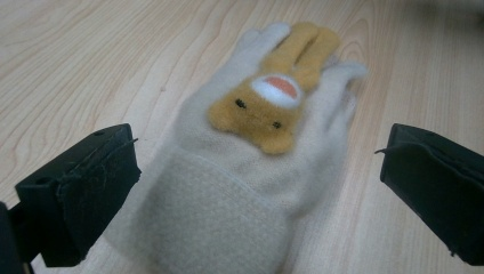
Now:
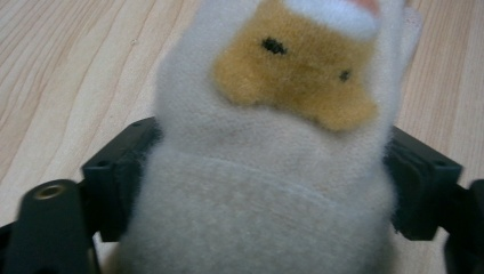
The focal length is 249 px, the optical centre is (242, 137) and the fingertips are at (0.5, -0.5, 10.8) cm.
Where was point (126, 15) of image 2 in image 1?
[156, 70]
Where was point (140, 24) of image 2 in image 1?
[167, 77]
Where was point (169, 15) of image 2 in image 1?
[187, 72]
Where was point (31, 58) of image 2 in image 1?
[88, 96]
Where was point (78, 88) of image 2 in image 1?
[122, 118]
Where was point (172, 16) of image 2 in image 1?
[189, 73]
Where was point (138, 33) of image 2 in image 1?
[165, 83]
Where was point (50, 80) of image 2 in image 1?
[102, 111]
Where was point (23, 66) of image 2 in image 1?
[82, 101]
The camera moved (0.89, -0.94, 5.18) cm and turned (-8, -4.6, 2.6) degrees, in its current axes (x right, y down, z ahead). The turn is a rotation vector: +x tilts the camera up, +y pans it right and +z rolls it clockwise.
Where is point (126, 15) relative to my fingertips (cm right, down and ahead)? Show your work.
Match in image 1: (156, 70)
Lens distortion: small
Without the rotation = (156, 70) rotated by (8, 4.6, -2.6) degrees = (171, 37)
Shift in x = 171 − 126 = 45 px
Pixels from centre = 171 − 242 = -71 px
Depth = (focal length × move right − pixels from centre × move ahead) ÷ shift = (249 × 0.89 − (-71) × 5.18) ÷ 45 = (221.61 − (-367.78)) ÷ 45 = 589.39 ÷ 45 = 13.1 cm
Right of the camera = (x − centre x) × depth ÷ focal length = (126 − 242) × 13.1 ÷ 249 = -6.1 cm
Down from the camera = (y − centre y) × depth ÷ focal length = (15 − 137) × 13.1 ÷ 249 = -6.4 cm
From the fingertips = (right, down, depth) − fingertips = (-6.1, -6.4, 13.1) − (0.5, -0.5, 10.8) = (-6.6, -5.9, 2.3) cm
Would closing now pinch that exact spot? no
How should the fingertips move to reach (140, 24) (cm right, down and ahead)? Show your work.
Match in image 1: (167, 77)
Lens distortion: small
Without the rotation = (167, 77) rotated by (8, 4.6, -2.6) degrees = (182, 44)
Shift in x = 182 − 140 = 42 px
Pixels from centre = 182 − 242 = -60 px
Depth = (focal length × move right − pixels from centre × move ahead) ÷ shift = (249 × 0.89 − (-60) × 5.18) ÷ 42 = (221.61 − (-310.8)) ÷ 42 = 532.41 ÷ 42 = 12.7 cm
Right of the camera = (x − centre x) × depth ÷ focal length = (140 − 242) × 12.7 ÷ 249 = -5.2 cm
Down from the camera = (y − centre y) × depth ÷ focal length = (24 − 137) × 12.7 ÷ 249 = -5.8 cm
From the fingertips = (right, down, depth) − fingertips = (-5.2, -5.8, 12.7) − (0.5, -0.5, 10.8) = (-5.7, -5.3, 1.9) cm
Would closing now pinch that exact spot? no
